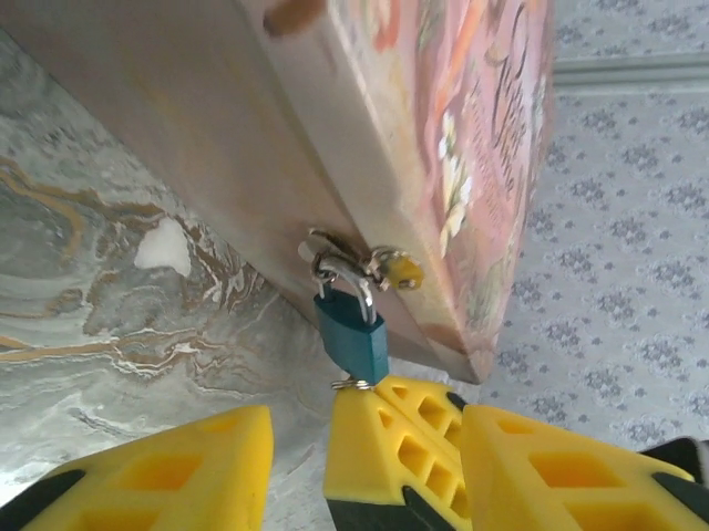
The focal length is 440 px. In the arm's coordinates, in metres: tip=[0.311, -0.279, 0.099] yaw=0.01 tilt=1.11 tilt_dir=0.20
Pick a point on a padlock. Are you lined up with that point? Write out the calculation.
Padlock: pixel (352, 331)
Going straight down, the gripper lands at: (117, 347)
Error right in the image ≈ 0.030 m
Error up in the image ≈ 0.007 m
Image right, in the arm's axes = (cos(yaw), sin(yaw)) = (cos(0.01), sin(0.01)) = (1.000, 0.010)
Image up, in the arm's axes = (-sin(yaw), cos(yaw)) = (-0.010, 1.000)
Move = error right × image right + error up × image up = 0.030 × (1.000, 0.010) + 0.007 × (-0.010, 1.000) = (0.030, 0.007) m
Target = tip + move = (0.311, -0.279) + (0.030, 0.007) = (0.341, -0.272) m
Distance to move = √(0.030² + 0.007²) = 0.031 m
Lined up (within 0.02 m)? 0.031 ≥ 0.02, so no
